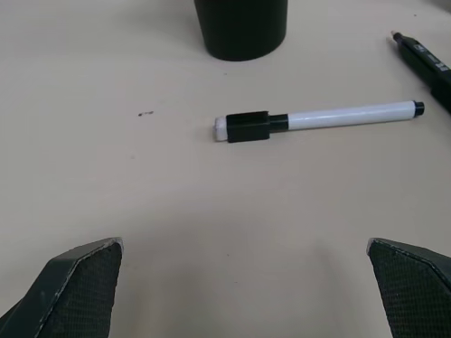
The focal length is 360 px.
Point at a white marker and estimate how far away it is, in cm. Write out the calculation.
Location: (245, 126)
Edge pixels: (215, 130), (424, 110)
Size in pixels = √((424 - 215)² + (130 - 110)²) = 210 px
Physical size ≈ 11.0 cm
Depth = focal length × physical size / size in pixels = 360 × 11.0 / 210 = 18.9 cm
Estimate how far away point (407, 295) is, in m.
0.08
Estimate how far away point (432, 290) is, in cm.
7.2
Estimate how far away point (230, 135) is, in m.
0.19
